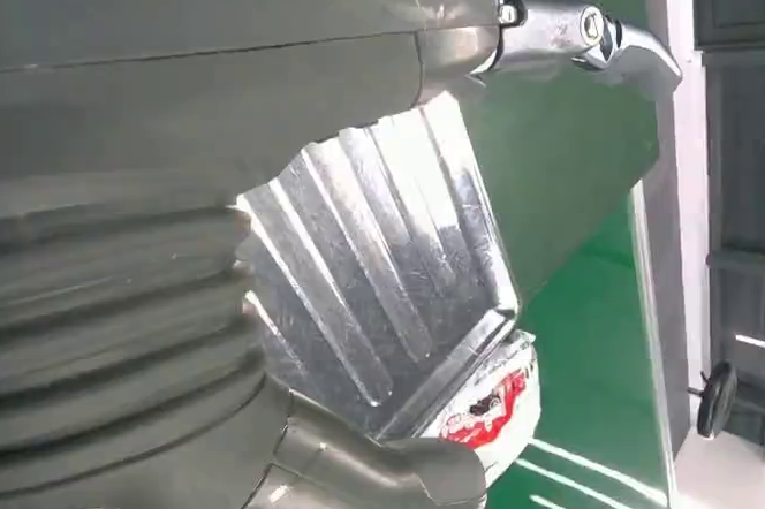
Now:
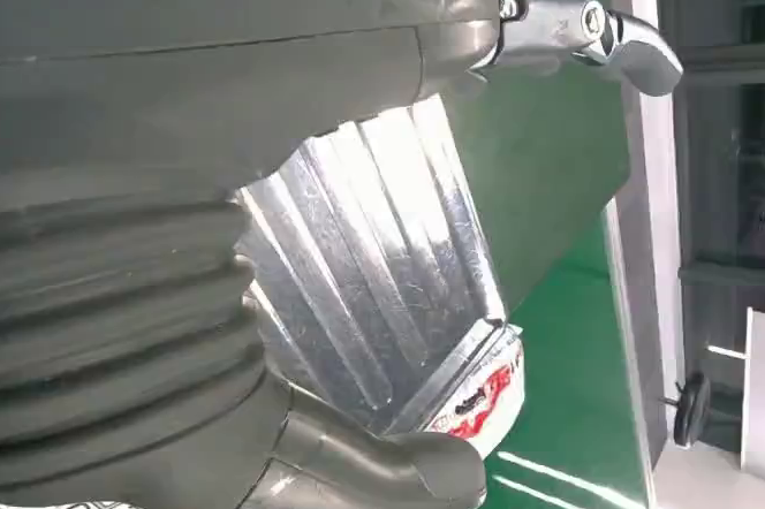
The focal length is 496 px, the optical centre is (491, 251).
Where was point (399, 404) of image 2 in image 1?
[400, 400]
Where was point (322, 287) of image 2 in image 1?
[313, 274]
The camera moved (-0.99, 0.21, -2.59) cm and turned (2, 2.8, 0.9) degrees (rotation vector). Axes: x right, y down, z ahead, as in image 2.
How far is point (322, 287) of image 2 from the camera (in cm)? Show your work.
In image 1: (313, 274)
Lens distortion: small
Without the rotation = (313, 274) rotated by (-2, -2.8, -0.9) degrees = (285, 295)
Parallax in x = 285 - 322 = -37 px
Pixels from centre = 285 - 491 = -206 px
Depth = (focal length * move right - pixels from centre * move ahead) / parallax = (496 * (-0.99) - (-206) * (-2.59)) / (-37) = (-491.04 - 533.54) / (-37) = -1024.58 / (-37) = 27.7 cm
